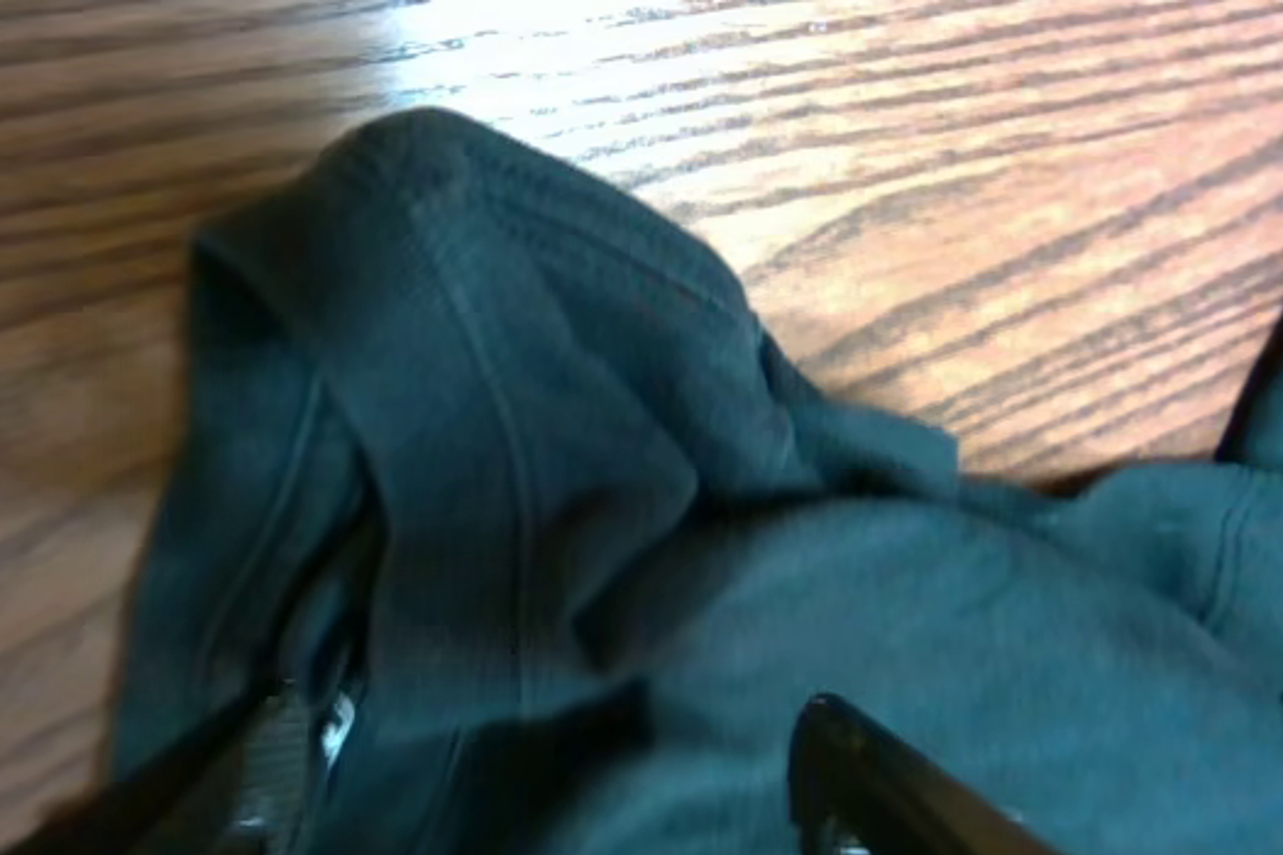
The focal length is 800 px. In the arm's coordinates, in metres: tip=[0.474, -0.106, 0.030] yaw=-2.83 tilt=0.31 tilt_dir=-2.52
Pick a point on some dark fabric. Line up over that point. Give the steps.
Dark fabric: at (538, 523)
Spot straight below the gripper: (501, 614)
Gap right in the picture ≈ 0.006 m
Gap up in the picture ≈ 0.013 m
Picture right, in the arm's axes = (cos(yaw), sin(yaw)) = (cos(-2.83), sin(-2.83)) = (-0.952, -0.307)
Picture up, in the arm's axes = (-sin(yaw), cos(yaw)) = (0.307, -0.952)
Move = gap right * picture right + gap up * picture up = 0.006 * (-0.952, -0.307) + 0.013 * (0.307, -0.952) = (-0.002, -0.014) m
New position = tip + move = (0.474, -0.106) + (-0.002, -0.014) = (0.472, -0.120) m
Distance to move = sqrt((-0.002)^2 + (-0.014)^2) = 0.014 m
Lined up already (within 0.02 m)? 0.014 < 0.02, so yes
